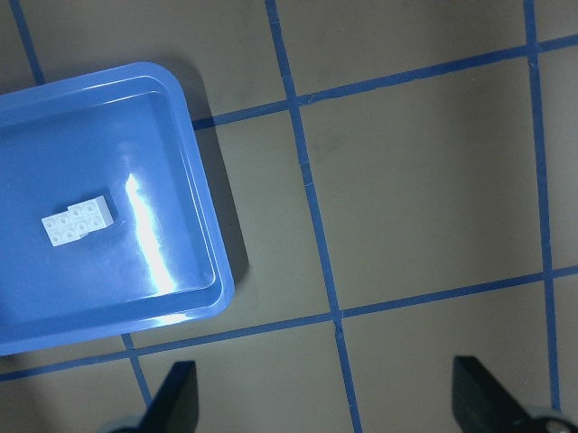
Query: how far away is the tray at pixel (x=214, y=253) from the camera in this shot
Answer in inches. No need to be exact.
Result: 17
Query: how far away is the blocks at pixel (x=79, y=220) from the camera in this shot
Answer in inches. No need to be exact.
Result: 17
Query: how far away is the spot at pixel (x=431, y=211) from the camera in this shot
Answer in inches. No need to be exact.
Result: 18
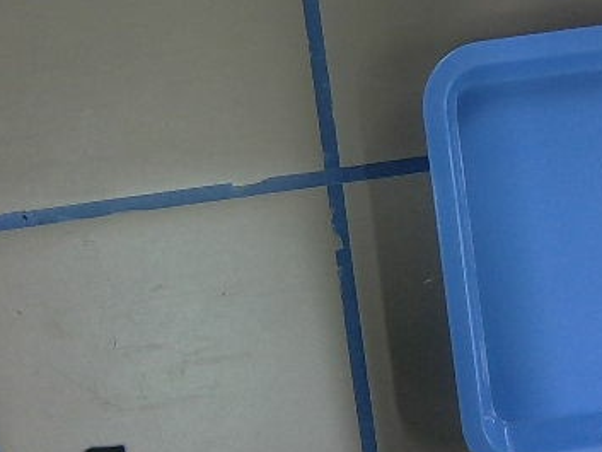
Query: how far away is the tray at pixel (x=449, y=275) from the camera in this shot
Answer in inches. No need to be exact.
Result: 19
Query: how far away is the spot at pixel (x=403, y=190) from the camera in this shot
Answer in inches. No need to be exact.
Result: 20
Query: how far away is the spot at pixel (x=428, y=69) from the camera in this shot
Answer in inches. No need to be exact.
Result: 19
